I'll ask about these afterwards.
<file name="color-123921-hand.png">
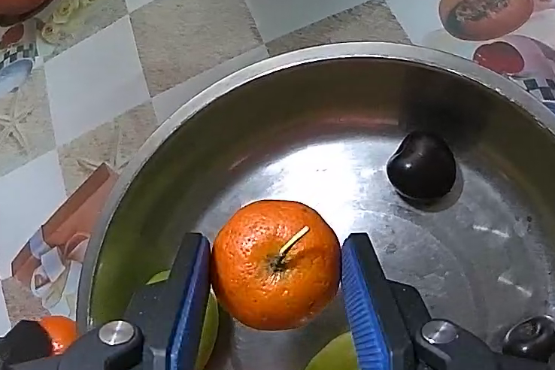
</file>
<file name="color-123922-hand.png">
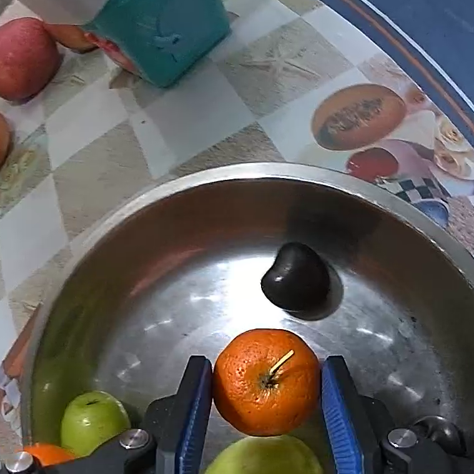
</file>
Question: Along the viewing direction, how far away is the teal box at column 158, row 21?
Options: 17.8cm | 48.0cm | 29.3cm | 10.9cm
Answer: 17.8cm

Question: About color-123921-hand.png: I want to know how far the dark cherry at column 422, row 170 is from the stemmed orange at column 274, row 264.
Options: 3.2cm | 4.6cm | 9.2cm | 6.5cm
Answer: 9.2cm

